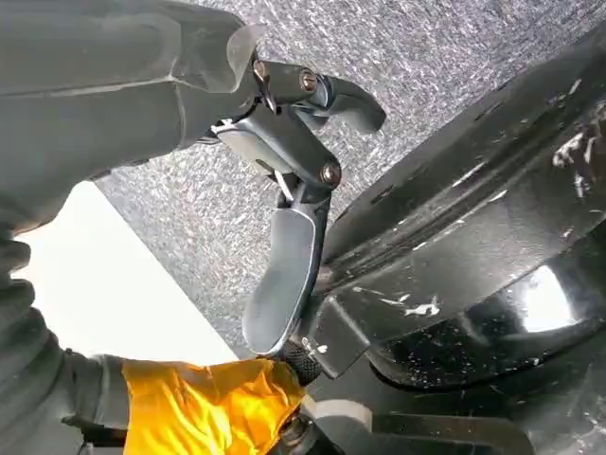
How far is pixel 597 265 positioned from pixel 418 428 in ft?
0.16

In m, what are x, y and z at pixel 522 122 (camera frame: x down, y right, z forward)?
(-0.020, 0.042, 0.076)

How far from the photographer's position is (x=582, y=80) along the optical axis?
78 mm

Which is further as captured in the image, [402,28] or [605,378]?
[402,28]

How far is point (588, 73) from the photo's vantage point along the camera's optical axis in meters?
0.08

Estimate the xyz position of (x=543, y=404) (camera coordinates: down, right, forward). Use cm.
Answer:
(3.1, 4.2, 6.9)

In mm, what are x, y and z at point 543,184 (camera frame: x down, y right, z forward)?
(-7, 41, 68)

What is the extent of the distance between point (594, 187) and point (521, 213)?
13 millimetres

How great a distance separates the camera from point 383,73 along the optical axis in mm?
773

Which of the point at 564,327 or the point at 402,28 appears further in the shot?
the point at 402,28

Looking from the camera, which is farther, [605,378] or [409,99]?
[409,99]

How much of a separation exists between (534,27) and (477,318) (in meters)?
0.71

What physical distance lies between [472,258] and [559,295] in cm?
1.8

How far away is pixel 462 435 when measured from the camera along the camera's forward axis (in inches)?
3.08

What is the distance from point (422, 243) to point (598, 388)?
38 millimetres

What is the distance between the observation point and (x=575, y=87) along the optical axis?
0.252 feet

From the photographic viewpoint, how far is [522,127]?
0.247 ft

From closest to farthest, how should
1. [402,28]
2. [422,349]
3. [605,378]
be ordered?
[605,378] < [422,349] < [402,28]

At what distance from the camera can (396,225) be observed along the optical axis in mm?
84

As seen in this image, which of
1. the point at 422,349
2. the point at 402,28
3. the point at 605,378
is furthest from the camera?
the point at 402,28

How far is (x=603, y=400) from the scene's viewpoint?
0.07 metres

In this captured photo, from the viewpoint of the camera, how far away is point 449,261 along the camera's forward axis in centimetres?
7.5

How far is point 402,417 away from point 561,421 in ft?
0.12
